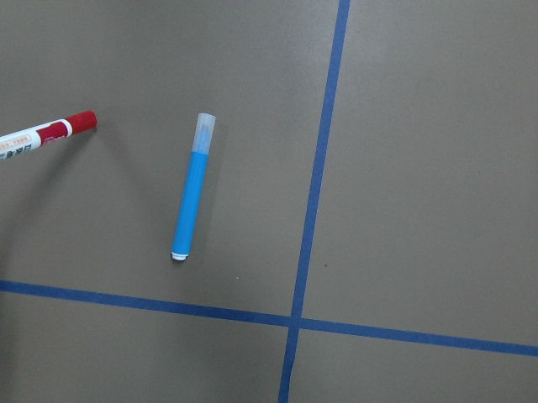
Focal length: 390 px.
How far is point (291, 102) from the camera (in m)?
0.361
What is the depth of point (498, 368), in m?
0.374
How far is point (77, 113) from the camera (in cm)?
33.9
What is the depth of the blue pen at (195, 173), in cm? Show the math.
Real size ≈ 13.2 cm
Edges: (178, 259), (207, 114)
Apparent size = √((207 - 178)² + (259 - 114)²) = 148 px
Distance = focal length · real size / apparent size = 390 · 13.2 / 148 = 34.8 cm
